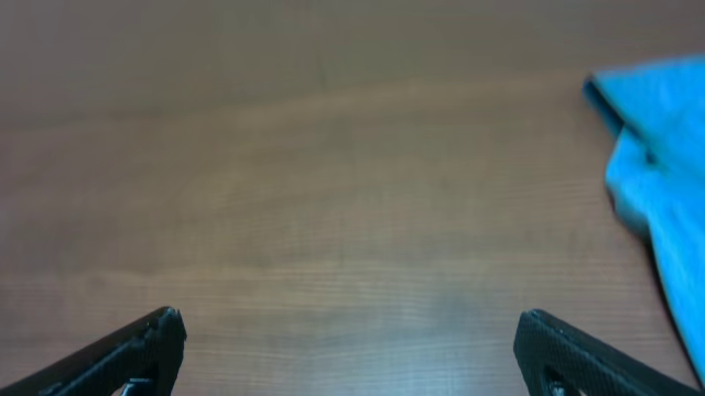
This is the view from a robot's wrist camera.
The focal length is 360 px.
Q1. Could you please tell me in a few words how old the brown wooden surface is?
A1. Can't tell from the photo.

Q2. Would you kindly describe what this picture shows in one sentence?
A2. Two dark gripper fingers reach in from the bottom of the view over a brown wood-grain surface, with a bright blue, fabric-like item at the right edge.

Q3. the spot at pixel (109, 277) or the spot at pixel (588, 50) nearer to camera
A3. Of the spot at pixel (109, 277) and the spot at pixel (588, 50), the lower depth value goes to the spot at pixel (109, 277).

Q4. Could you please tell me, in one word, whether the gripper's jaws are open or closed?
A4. Open

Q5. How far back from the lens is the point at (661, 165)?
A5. By my estimate, the point at (661, 165) is 37.3cm from the camera.

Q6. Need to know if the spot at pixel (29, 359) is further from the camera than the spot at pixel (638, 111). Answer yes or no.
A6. no

